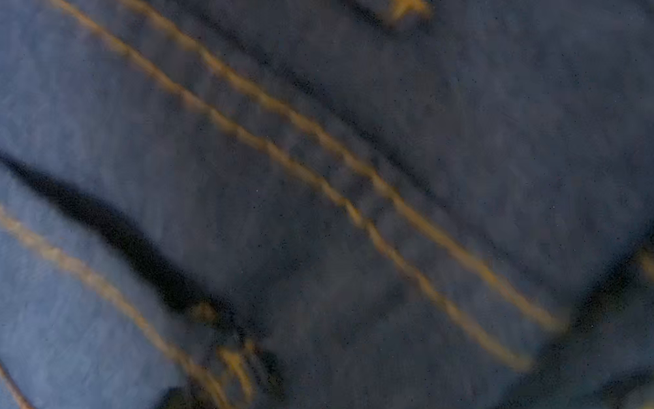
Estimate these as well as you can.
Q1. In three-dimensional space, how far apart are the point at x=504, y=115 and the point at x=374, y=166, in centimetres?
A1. About 2.0 cm

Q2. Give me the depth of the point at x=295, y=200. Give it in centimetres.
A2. About 8.0 cm

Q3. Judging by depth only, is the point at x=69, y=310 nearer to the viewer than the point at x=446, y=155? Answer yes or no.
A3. No

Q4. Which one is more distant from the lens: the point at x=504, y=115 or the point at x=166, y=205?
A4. The point at x=166, y=205

